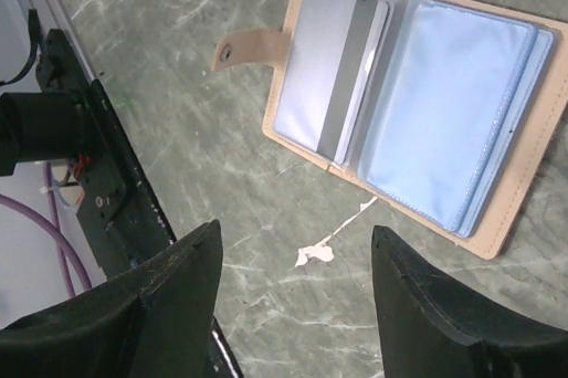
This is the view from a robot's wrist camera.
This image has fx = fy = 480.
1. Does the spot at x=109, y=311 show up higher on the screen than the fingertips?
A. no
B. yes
A. no
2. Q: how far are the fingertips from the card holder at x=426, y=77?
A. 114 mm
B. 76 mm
A. 114 mm
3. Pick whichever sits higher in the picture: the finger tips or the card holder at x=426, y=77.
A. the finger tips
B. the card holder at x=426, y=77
B. the card holder at x=426, y=77
